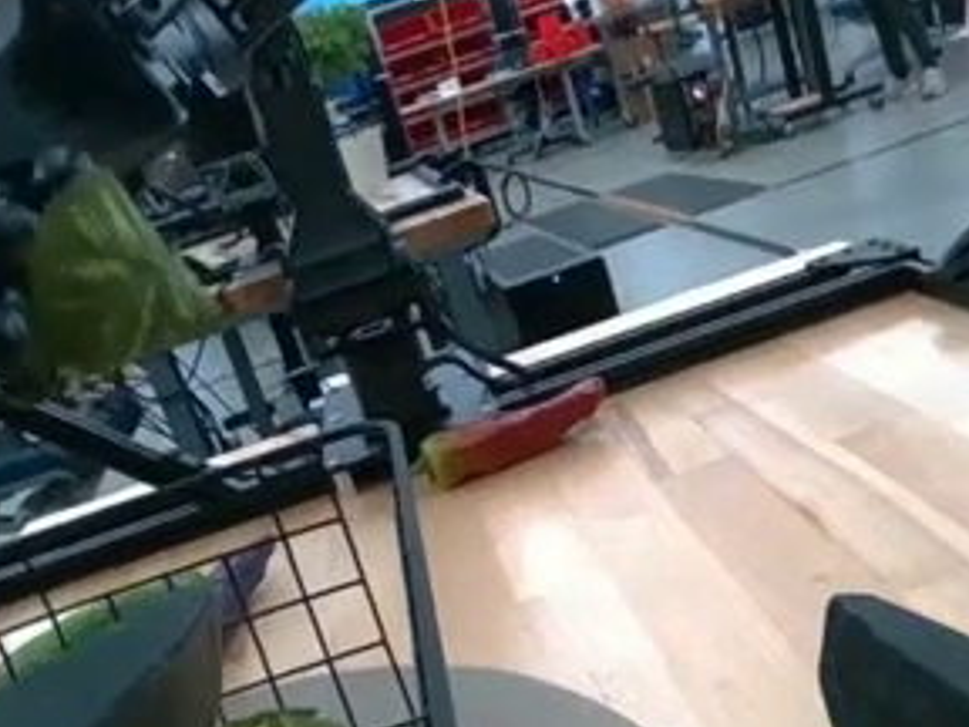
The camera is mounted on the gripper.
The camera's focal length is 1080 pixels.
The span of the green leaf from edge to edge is 4.2 centimeters.
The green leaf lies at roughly 26.7 centimeters from the camera.
